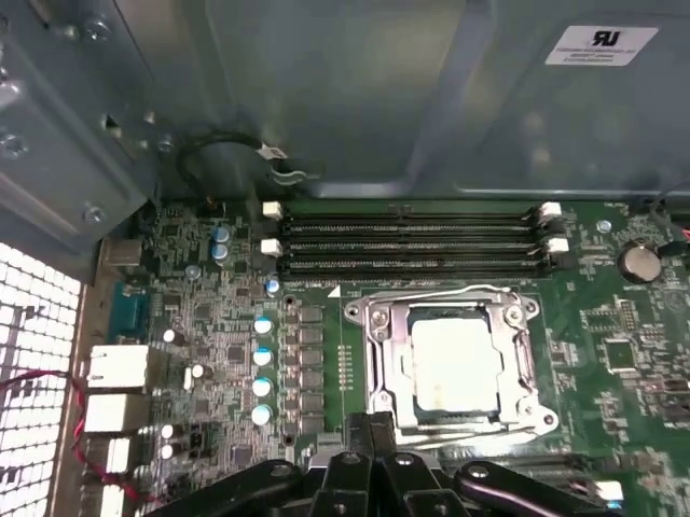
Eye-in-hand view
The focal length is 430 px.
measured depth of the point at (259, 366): 20.8 cm
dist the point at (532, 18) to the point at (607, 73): 4.4 cm
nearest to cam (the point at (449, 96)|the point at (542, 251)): the point at (449, 96)
